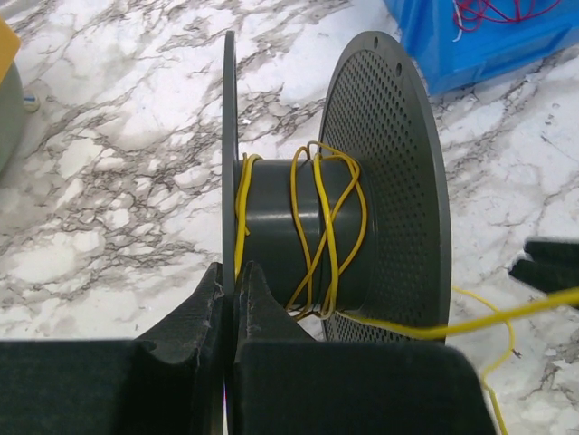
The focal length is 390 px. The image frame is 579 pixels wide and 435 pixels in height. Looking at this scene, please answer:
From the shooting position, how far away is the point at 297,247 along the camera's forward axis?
169 millimetres

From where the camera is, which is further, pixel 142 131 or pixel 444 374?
pixel 142 131

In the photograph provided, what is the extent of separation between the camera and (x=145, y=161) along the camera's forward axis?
0.422 m

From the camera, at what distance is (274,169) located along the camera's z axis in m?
0.175

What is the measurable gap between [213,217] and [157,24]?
0.848 ft

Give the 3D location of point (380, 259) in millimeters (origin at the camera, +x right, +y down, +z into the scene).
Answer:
(37, 17, 164)

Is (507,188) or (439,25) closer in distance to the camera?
(439,25)

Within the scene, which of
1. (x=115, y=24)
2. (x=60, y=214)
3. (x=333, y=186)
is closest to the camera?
(x=333, y=186)

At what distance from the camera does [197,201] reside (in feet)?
1.324

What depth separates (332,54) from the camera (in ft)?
1.405

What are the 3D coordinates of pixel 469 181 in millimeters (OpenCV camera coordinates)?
(167, -33, 379)

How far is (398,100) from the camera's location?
0.149m

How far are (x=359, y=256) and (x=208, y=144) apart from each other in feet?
0.955

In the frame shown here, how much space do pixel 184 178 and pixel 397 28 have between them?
278mm

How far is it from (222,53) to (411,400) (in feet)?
1.538

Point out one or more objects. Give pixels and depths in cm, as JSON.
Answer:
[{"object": "spool", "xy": [393, 163], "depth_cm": 15.2}, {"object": "worktop", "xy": [95, 217], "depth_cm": 41.2}]

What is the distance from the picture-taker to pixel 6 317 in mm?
395

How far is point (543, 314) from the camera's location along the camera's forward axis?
1.131 feet
